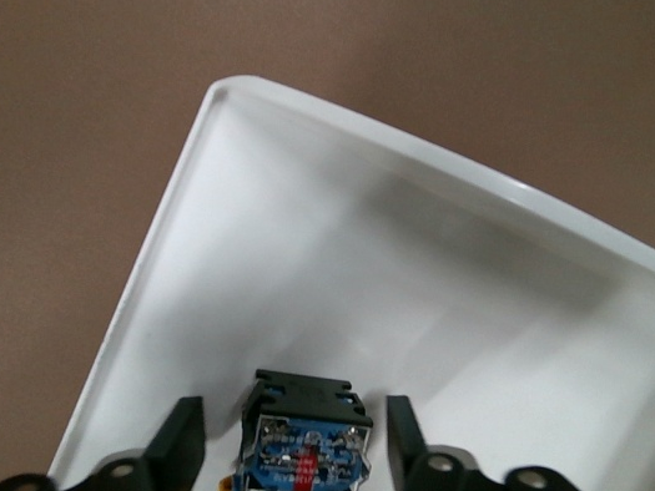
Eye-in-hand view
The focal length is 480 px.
<question>Which is nearest the camera out of the button near 301,451 and the spot at 54,180?</question>
<answer>the button near 301,451</answer>
<question>Compute the depth difference, the spot at 619,1 minus the spot at 517,490.</question>
<answer>0.204 m</answer>
<question>Tell me how far into the scene the spot at 297,439 sits, measured from the camera.</question>
<answer>0.136 m</answer>
<question>Please tell me the depth of the spot at 453,485 as seen from the camera.</question>
<answer>0.105 m</answer>
<question>Depth of the spot at 548,104 from the viewer?</question>
<answer>0.313 m</answer>
